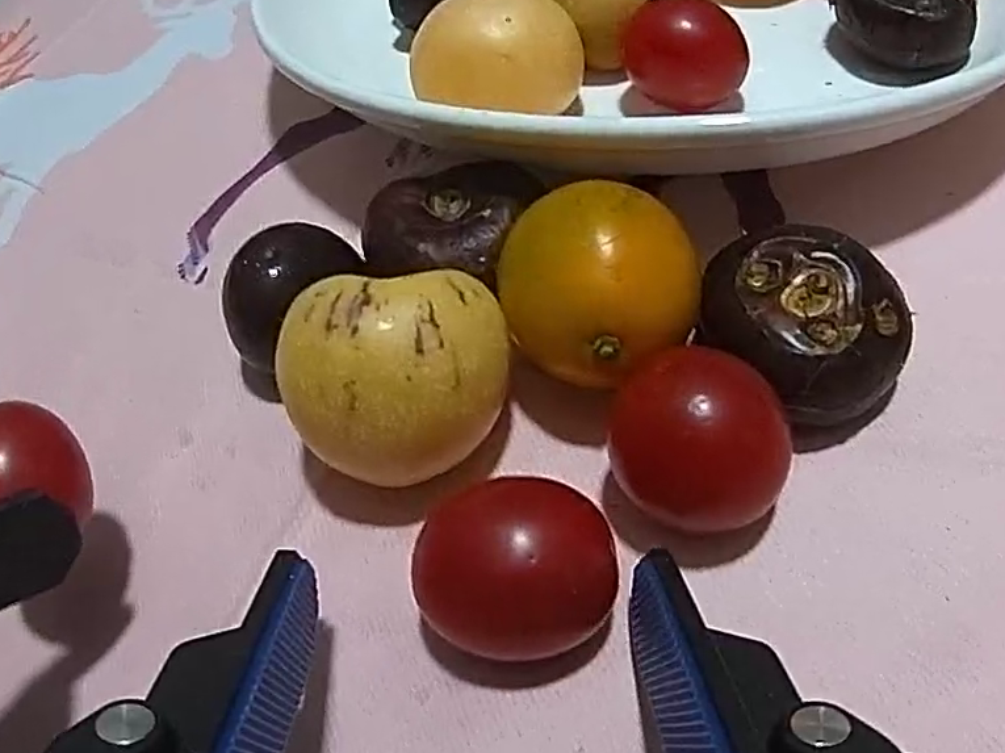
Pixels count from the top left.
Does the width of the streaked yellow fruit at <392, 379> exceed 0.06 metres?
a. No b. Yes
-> a
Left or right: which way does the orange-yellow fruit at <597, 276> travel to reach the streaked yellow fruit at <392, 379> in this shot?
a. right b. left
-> b
